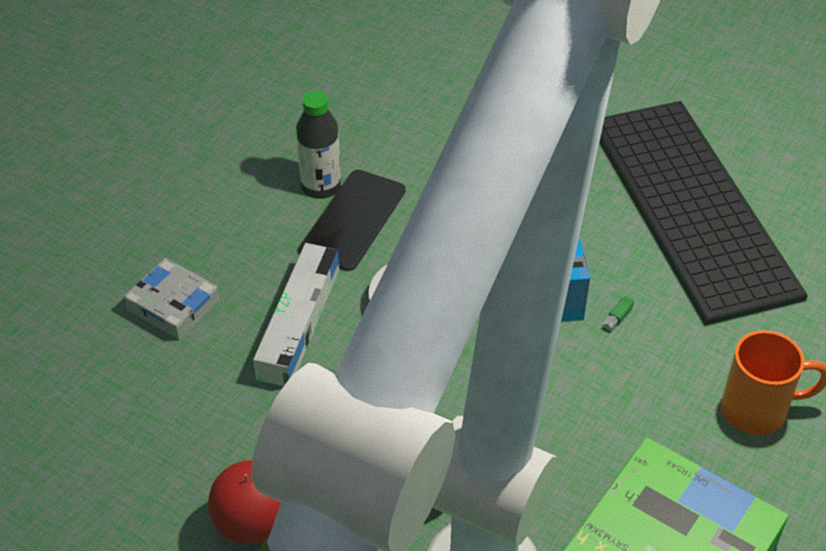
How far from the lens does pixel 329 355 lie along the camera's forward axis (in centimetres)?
157.8

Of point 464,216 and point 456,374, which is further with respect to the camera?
point 456,374

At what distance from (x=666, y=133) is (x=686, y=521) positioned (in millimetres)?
612

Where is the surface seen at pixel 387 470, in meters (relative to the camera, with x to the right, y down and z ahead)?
(-0.015, 0.112, 0.795)

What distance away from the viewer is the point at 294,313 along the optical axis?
1570 mm

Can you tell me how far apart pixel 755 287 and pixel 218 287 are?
0.634m

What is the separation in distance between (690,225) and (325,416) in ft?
3.199

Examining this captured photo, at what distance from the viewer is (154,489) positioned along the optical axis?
1460 mm

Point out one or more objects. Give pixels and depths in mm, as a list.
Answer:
- mug (761, 398): 1459 mm
- plug (619, 312): 1602 mm

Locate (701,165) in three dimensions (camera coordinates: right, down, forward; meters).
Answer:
(0.367, -0.139, 1.760)

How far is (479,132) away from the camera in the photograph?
2.861 feet

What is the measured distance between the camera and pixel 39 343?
1.589 metres

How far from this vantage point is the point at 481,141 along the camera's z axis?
87.0cm

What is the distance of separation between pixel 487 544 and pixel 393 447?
49.9cm

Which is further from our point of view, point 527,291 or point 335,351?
point 335,351

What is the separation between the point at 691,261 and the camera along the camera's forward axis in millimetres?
1653

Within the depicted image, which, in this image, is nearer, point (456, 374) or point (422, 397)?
point (422, 397)

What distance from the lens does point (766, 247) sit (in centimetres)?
166.7
